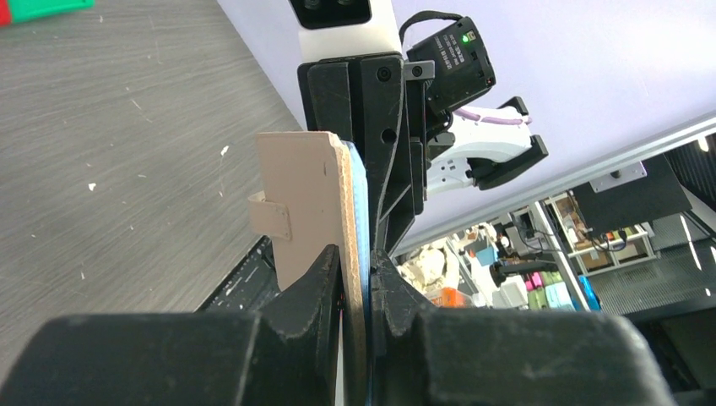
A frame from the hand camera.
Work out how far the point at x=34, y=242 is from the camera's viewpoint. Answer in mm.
351

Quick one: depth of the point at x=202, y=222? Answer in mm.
528

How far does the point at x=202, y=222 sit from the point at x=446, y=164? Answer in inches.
14.6

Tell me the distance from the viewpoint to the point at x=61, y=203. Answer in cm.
38.4

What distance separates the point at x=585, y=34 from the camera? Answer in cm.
68.9

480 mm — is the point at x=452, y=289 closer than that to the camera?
no

